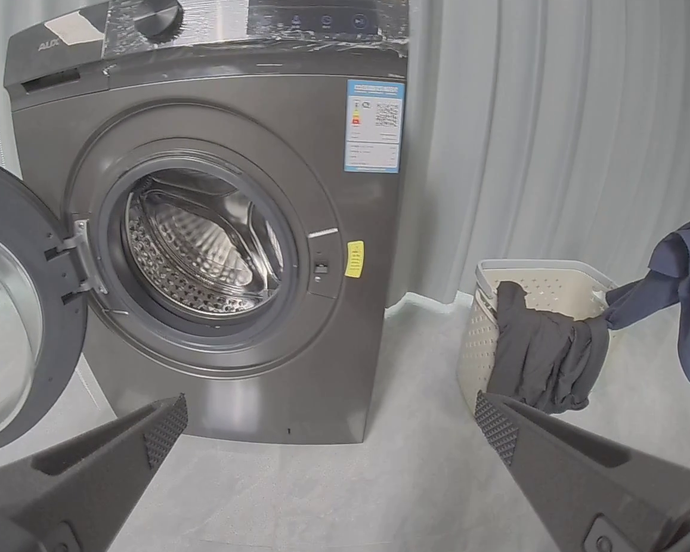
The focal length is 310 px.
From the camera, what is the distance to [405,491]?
0.592m

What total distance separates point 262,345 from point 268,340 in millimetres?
17

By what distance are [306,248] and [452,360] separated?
28.56 inches

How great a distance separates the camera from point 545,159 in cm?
94.3

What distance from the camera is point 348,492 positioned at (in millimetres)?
590

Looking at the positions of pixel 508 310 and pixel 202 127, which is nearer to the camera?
pixel 202 127

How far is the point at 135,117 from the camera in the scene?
316mm

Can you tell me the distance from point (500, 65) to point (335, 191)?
87.9cm

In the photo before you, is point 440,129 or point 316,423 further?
point 440,129

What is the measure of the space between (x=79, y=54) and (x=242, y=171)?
0.281 m

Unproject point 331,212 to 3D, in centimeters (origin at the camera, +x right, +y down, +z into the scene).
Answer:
(-1.7, -8.3, 39.8)

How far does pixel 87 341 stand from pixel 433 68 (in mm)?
1151

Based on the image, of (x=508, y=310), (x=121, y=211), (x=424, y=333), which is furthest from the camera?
(x=424, y=333)

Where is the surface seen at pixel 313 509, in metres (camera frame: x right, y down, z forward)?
(-0.056, 0.478, 0.552)

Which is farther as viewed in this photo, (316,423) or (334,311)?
(316,423)

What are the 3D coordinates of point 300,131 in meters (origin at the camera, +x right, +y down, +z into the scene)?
(-0.052, -0.172, 0.341)

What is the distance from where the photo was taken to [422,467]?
0.644 metres

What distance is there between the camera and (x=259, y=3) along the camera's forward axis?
0.849ft

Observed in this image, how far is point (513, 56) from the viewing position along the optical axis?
77.4cm

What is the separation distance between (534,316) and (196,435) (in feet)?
2.538

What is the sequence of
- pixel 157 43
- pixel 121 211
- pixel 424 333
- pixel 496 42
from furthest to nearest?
1. pixel 424 333
2. pixel 496 42
3. pixel 121 211
4. pixel 157 43

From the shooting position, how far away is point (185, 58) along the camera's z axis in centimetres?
27.9

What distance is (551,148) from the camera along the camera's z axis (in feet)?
3.021
